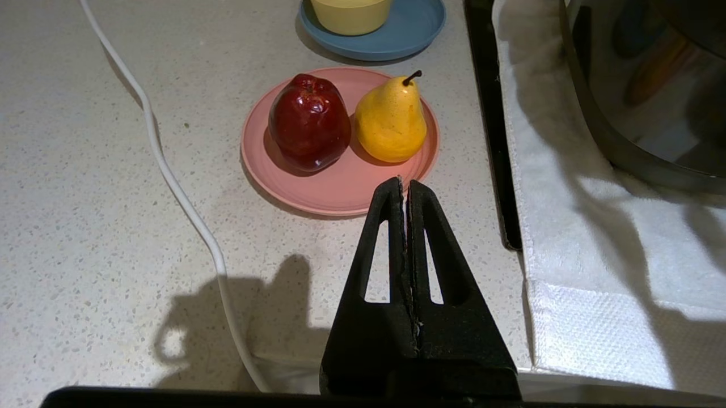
Estimate how far from the lens the pink plate at (x=334, y=192) is. I need it in m.
0.333
Estimate the distance between the camera and point (x=25, y=191). I need it in m.
0.331
From the camera's point of view, is point (x=677, y=298) more than 0.2 m away?
yep
What's the distance from my viewpoint to point (x=332, y=71)? I need it in m.
0.405
What depth would a depth sensor at the camera report for point (x=79, y=177)? I need it in m.
0.340
What is the distance between the camera and point (x=452, y=170)? I need it in m.
0.354
